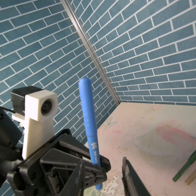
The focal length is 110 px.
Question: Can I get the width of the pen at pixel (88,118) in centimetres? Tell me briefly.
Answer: Looks like 1.2 centimetres.

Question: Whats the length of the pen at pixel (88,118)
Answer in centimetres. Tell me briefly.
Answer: 9.1 centimetres end to end.

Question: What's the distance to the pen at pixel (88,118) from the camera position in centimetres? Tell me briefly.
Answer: Close to 10.6 centimetres.

